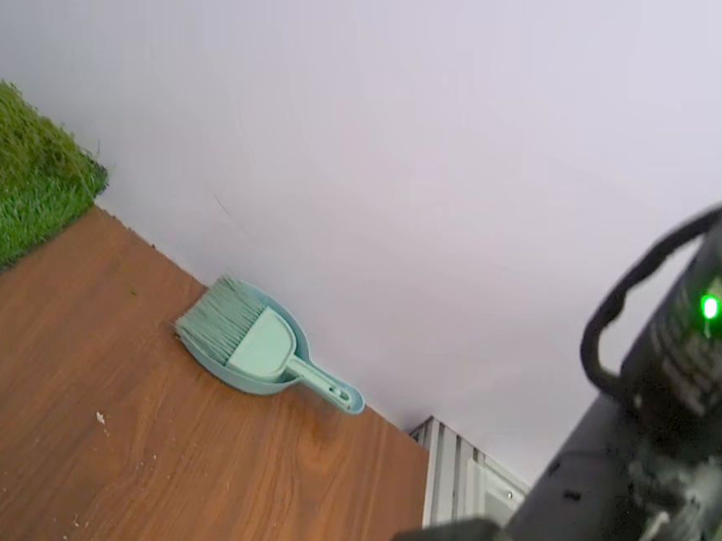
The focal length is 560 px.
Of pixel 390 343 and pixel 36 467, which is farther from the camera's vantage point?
pixel 390 343

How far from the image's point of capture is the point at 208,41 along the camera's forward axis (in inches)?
20.94

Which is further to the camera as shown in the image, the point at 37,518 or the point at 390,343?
the point at 390,343

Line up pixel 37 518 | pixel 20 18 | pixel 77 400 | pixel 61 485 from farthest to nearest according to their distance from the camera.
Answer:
pixel 20 18 > pixel 77 400 > pixel 61 485 > pixel 37 518

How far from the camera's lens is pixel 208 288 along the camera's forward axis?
63.1cm

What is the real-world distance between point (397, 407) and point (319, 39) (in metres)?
0.39

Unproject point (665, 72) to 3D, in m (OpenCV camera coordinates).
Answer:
(0.224, -0.131, 0.502)

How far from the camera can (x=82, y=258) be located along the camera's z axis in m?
0.54

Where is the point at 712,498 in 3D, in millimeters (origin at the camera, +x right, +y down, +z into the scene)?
(115, 72, 193)

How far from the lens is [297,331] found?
0.64 m

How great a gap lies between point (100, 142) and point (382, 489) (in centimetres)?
45.5

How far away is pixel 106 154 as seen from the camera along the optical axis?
0.59m

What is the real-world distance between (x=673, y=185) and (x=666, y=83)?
8.0 centimetres

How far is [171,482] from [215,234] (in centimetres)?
27.0

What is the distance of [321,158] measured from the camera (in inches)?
22.34

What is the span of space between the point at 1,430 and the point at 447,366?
464mm

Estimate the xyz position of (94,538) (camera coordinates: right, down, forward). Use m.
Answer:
(-0.196, 0.182, 0.362)

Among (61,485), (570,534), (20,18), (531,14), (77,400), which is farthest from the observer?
(20,18)

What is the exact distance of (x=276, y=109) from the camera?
551 mm

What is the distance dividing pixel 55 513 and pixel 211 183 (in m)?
0.34

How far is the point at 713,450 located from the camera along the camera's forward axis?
7.22 inches

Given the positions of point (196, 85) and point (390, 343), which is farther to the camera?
point (390, 343)

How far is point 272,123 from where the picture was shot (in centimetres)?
55.7
